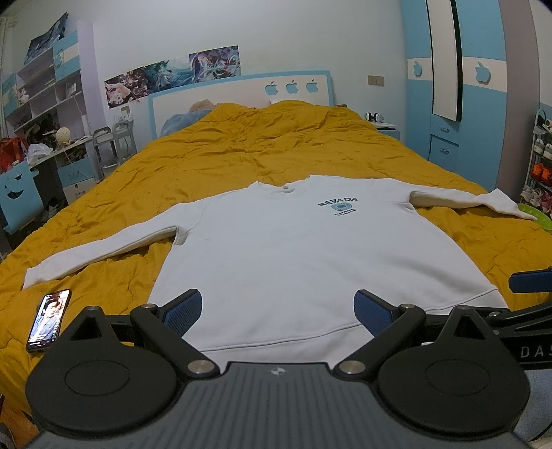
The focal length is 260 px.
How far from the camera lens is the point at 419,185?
2.040 ft

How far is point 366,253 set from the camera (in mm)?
381

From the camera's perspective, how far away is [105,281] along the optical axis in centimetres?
38.3

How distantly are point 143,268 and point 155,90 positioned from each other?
2082mm

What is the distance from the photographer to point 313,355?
0.237 m

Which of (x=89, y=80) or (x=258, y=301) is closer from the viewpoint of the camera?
(x=258, y=301)

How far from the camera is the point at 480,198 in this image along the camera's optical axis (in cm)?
47.2

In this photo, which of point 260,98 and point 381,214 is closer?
point 381,214

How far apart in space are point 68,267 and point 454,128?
2.183 meters

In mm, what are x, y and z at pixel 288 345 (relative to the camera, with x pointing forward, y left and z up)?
(246, -11, -119)

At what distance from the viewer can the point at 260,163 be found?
3.080ft

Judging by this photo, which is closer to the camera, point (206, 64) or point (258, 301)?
point (258, 301)

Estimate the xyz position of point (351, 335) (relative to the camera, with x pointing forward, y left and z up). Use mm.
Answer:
(250, -78, -113)

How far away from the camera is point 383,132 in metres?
1.737

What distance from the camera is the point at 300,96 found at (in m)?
1.887

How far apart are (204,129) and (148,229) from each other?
121.6 cm

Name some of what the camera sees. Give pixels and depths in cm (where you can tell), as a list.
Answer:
- mustard-yellow bed quilt (259, 149)
- phone (48, 319)
- white long-sleeved sweatshirt (293, 249): 41.6 cm

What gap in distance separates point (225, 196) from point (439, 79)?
1.884 meters
